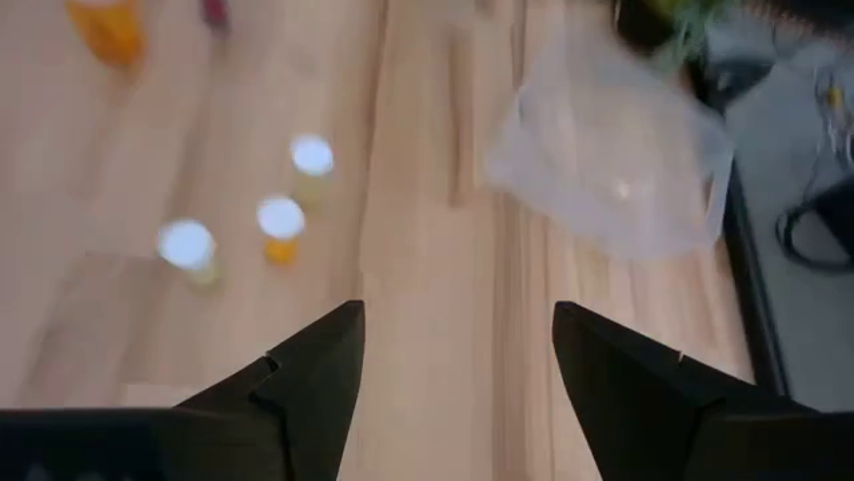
Q: I'd like the distance from the camera to the white cap @ column 280, row 213. In cm, please.
A: 26.7 centimeters
Q: Give me the width of the white cap @ column 280, row 213, please. In cm, please.
A: 2.7 centimeters
Q: Length of the straight line joining the white cap @ column 280, row 213 and the bottle @ column 102, row 32 in cm?
A: 19.2 centimeters
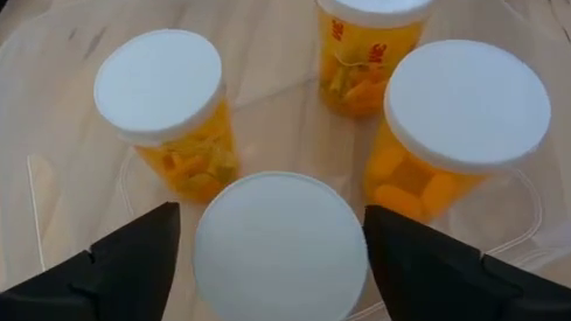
Q: I'd like the distance from the camera to the round white cap @ column 158, row 79. In cm, please.
A: 12.3 centimeters
Q: Give me the width of the round white cap @ column 158, row 79, please. In cm, please.
A: 4.2 centimeters
